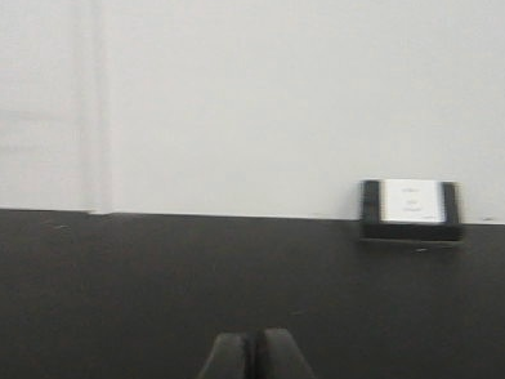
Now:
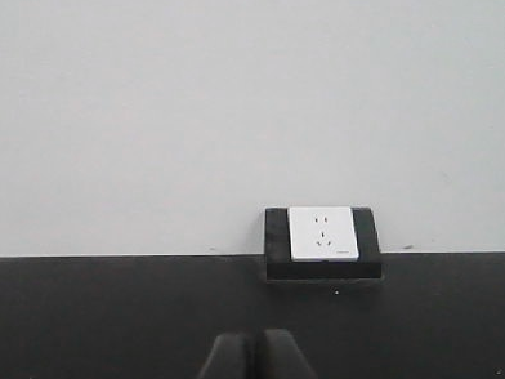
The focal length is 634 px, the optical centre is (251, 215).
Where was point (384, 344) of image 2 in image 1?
[460, 287]
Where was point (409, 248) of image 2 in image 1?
[488, 219]
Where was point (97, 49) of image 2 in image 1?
[229, 44]
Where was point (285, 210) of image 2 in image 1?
[379, 182]
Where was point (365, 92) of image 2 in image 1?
[454, 80]
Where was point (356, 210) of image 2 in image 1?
[442, 184]
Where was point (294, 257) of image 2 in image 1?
[385, 220]
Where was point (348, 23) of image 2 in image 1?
[441, 22]
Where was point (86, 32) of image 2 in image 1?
[222, 30]
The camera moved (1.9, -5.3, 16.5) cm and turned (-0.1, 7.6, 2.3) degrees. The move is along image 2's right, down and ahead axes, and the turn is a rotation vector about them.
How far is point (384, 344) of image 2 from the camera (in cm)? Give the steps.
Match in image 1: (460, 287)
Lens distortion: small
With the camera's turn undone = (460, 287) rotated by (0.1, -7.6, -2.3) degrees = (373, 277)
Parallax in y = 277 - 344 = -67 px
Pixels from centre = 277 - 215 = 62 px
Depth = (focal length * move down - pixels from centre * move ahead) / parallax = (634 * (-5.3) - 62 * 16.5) / (-67) = (-3360.2 - 1023) / (-67) = -4383.2 / (-67) = 65.4 cm
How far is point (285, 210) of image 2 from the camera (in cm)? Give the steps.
Match in image 1: (379, 182)
Lens distortion: small
With the camera's turn undone = (379, 182) rotated by (0.1, -7.6, -2.3) degrees = (292, 178)
Parallax in y = 178 - 210 = -32 px
Pixels from centre = 178 - 215 = -37 px
Depth = (focal length * move down - pixels from centre * move ahead) / parallax = (634 * (-5.3) - (-37) * 16.5) / (-32) = (-3360.2 - (-610.5)) / (-32) = -2749.7 / (-32) = 85.9 cm
